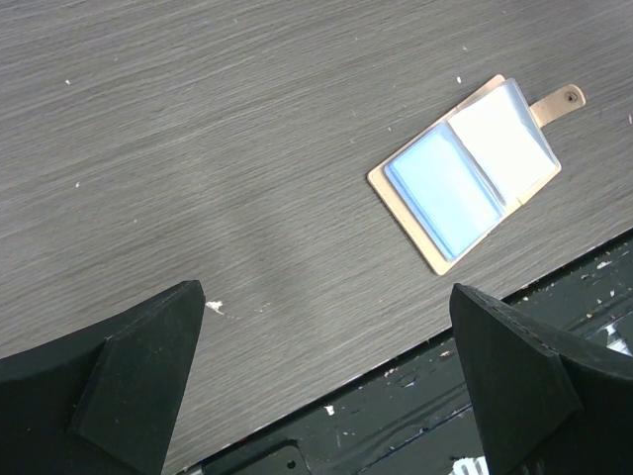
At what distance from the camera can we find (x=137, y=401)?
0.332 feet

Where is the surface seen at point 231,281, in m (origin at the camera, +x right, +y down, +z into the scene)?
(-0.063, 0.033, 0.322)

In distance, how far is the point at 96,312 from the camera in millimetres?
303

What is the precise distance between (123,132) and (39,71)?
0.221 feet

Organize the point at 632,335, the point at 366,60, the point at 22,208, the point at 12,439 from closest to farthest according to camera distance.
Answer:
the point at 12,439 → the point at 22,208 → the point at 366,60 → the point at 632,335

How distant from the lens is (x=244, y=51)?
1.083 ft

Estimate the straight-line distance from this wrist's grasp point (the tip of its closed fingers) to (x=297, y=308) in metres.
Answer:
0.186

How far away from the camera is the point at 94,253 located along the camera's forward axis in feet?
0.998

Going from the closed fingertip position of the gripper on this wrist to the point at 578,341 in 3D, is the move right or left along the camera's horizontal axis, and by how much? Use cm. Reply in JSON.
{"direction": "right", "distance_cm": 5.4}

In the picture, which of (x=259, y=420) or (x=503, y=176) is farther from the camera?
(x=503, y=176)

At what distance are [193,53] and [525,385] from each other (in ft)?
1.046

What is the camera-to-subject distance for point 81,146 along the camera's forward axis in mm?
305

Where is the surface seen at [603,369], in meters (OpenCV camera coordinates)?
(0.049, 0.022, 0.070)

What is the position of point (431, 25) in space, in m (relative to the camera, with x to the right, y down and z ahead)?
(0.099, -0.182, 0.362)

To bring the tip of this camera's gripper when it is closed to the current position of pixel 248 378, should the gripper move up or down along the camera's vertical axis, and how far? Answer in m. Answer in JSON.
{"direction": "down", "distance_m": 0.087}

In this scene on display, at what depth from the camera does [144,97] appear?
315mm

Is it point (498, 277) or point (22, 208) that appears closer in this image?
point (22, 208)

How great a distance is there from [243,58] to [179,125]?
72mm

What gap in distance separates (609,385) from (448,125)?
0.316 m

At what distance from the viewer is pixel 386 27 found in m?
0.354

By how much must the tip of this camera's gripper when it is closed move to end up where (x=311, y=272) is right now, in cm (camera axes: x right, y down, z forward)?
(-0.7, 0.9, 18.4)

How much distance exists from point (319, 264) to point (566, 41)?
314mm

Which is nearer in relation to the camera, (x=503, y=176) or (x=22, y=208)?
(x=22, y=208)

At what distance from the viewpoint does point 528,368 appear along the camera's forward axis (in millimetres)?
88

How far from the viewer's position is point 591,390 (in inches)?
2.64

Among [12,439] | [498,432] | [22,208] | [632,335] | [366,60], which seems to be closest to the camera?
[12,439]

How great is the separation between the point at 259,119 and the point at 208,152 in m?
0.047
